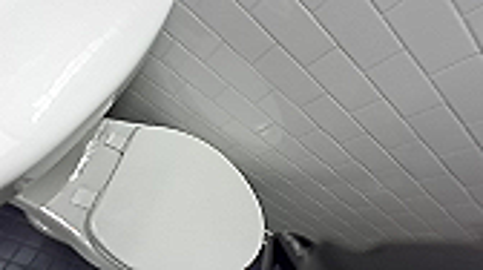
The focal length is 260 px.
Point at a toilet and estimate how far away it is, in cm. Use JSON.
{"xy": [125, 188], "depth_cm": 55.3}
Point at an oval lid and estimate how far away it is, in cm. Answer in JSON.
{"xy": [176, 216], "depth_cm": 60.0}
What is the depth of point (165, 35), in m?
0.551
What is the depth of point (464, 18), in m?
0.392
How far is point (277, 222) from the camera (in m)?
1.147
